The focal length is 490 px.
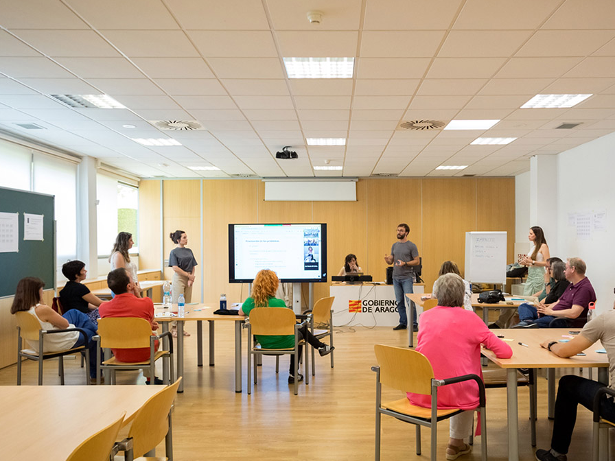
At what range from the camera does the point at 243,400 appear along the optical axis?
475 cm

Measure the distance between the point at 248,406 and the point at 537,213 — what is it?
6.06 m

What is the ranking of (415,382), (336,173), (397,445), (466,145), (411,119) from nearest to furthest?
(415,382)
(397,445)
(411,119)
(466,145)
(336,173)

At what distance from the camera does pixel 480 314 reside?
737 cm

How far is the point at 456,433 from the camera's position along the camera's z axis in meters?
3.39

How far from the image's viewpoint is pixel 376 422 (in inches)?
127

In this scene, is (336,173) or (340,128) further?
(336,173)

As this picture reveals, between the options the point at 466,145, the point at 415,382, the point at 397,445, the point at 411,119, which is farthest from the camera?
the point at 466,145

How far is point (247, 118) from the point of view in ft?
19.5

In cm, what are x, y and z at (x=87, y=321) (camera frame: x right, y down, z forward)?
(-229, 95, 535)

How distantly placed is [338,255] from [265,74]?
761cm

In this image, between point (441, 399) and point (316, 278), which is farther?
point (316, 278)

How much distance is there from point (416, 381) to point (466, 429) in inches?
32.4

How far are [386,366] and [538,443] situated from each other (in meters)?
1.52

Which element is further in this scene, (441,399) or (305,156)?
(305,156)

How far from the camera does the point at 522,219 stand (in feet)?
35.5

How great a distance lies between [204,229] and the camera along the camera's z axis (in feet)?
38.4

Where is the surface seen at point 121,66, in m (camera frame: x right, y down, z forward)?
(-1.56, -1.39, 4.24)

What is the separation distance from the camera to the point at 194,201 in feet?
38.5

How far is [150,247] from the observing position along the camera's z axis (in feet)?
38.3

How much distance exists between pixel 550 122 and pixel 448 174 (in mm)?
4910

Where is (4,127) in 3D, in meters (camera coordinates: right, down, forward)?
(-3.93, -1.35, 6.66)

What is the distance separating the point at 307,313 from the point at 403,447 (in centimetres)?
222
